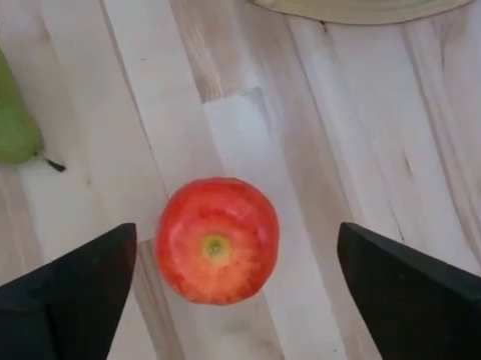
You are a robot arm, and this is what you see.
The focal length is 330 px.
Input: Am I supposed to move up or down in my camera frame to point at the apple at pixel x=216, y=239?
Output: down
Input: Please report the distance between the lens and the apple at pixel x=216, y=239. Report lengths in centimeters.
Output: 16.8 centimetres
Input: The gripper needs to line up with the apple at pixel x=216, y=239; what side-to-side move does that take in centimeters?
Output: left by 0.6 centimetres
